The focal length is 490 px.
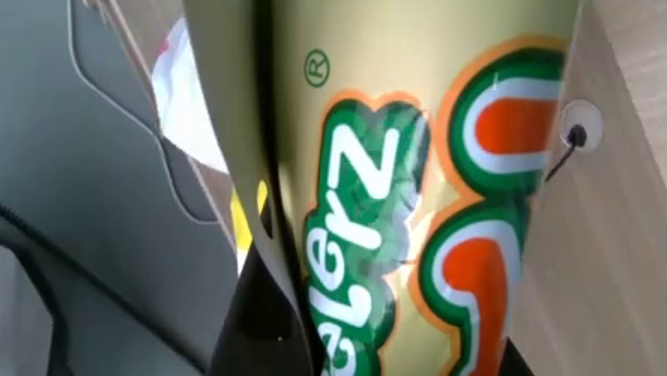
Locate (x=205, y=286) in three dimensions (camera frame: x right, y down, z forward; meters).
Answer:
(-0.262, 0.199, 0.962)

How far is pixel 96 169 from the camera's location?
90.8 centimetres

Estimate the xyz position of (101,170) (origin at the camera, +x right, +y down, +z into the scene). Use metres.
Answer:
(-0.449, -0.034, 0.911)

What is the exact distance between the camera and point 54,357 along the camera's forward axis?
87.3 cm

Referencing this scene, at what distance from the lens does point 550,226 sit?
0.496m

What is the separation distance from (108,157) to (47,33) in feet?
0.826

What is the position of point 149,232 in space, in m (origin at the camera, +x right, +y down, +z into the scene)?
(-0.365, 0.087, 0.934)

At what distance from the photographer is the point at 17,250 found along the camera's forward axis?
2.690 feet

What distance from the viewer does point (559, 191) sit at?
502 millimetres

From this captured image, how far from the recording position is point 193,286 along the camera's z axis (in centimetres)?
95.6

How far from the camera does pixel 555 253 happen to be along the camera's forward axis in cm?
49.4

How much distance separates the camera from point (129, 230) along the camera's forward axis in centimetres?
92.4

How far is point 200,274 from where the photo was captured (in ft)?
3.149
